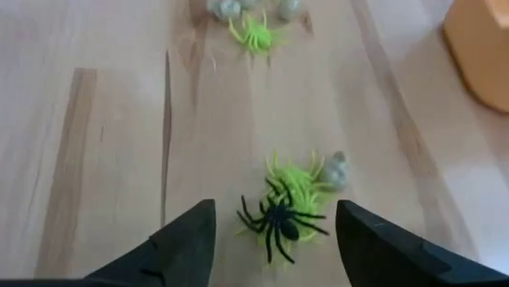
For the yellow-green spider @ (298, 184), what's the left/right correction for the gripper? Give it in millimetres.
Right 9 mm.
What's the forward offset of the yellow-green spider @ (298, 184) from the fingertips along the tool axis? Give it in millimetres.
28 mm.
